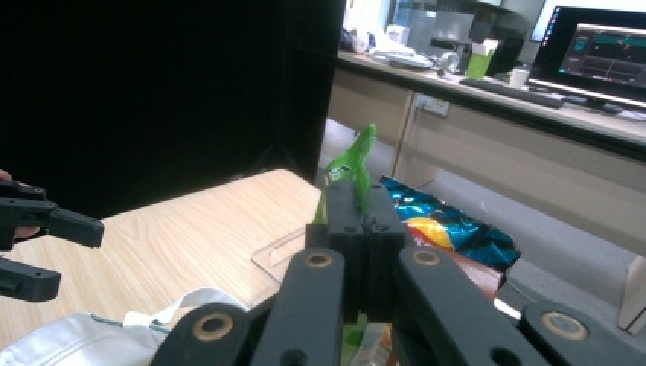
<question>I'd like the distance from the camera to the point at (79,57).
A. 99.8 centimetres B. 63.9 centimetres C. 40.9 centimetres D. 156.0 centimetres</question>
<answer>A. 99.8 centimetres</answer>
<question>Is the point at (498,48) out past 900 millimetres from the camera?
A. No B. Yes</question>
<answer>B. Yes</answer>
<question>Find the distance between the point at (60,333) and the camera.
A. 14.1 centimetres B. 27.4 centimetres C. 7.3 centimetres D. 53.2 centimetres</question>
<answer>B. 27.4 centimetres</answer>
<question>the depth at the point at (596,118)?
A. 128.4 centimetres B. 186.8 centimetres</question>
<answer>A. 128.4 centimetres</answer>
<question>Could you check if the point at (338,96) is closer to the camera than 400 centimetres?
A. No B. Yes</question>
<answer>B. Yes</answer>
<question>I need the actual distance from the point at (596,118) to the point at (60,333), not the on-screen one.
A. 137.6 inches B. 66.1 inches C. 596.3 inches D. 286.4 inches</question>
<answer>B. 66.1 inches</answer>
